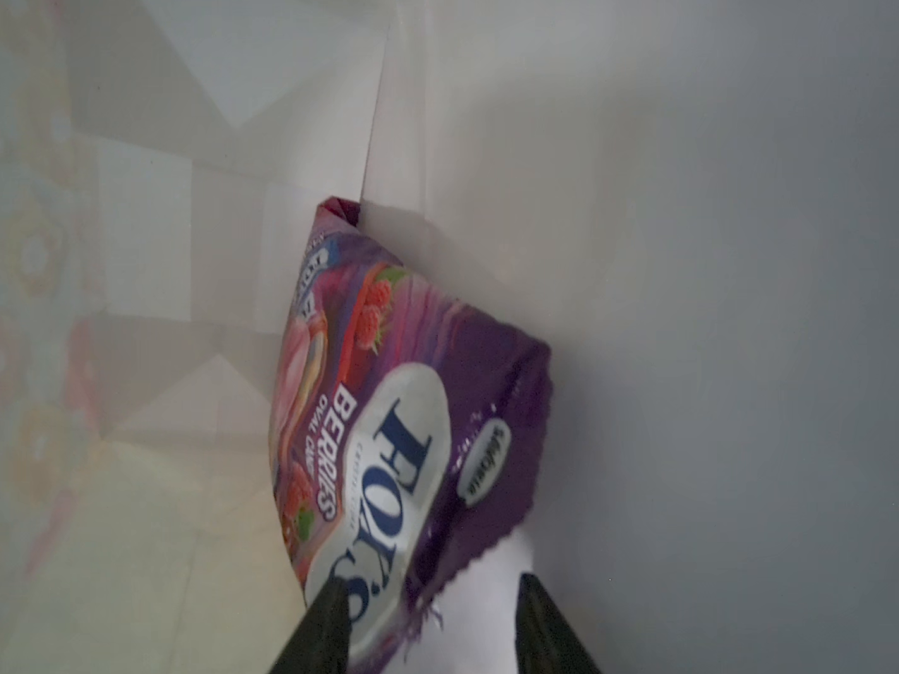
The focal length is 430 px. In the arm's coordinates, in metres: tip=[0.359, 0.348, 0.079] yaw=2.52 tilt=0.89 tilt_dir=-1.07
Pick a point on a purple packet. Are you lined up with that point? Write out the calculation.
Purple packet: at (411, 386)
Where the gripper would land if lowered vertically: (442, 579)
Gap right in the image ≈ -0.015 m
Gap up in the image ≈ 0.040 m
Image right, in the arm's axes = (cos(yaw), sin(yaw)) = (cos(2.52), sin(2.52)) = (-0.813, 0.582)
Image up, in the arm's axes = (-sin(yaw), cos(yaw)) = (-0.582, -0.813)
Move = gap right × image right + gap up × image up = -0.015 × (-0.813, 0.582) + 0.040 × (-0.582, -0.813) = (-0.011, -0.041) m
Target = tip + move = (0.359, 0.348) + (-0.011, -0.041) = (0.348, 0.307) m
Length of the move = √((-0.011)² + (-0.041)²) = 0.042 m
Lined up (within 0.02 m)? 0.042 ≥ 0.02, so no
